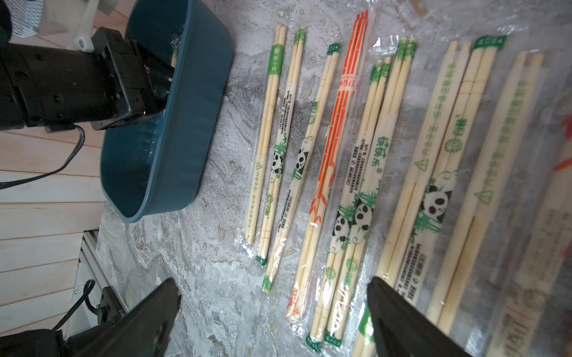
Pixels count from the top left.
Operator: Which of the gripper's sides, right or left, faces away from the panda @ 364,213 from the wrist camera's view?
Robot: left
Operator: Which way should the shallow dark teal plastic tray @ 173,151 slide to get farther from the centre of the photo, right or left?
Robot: left
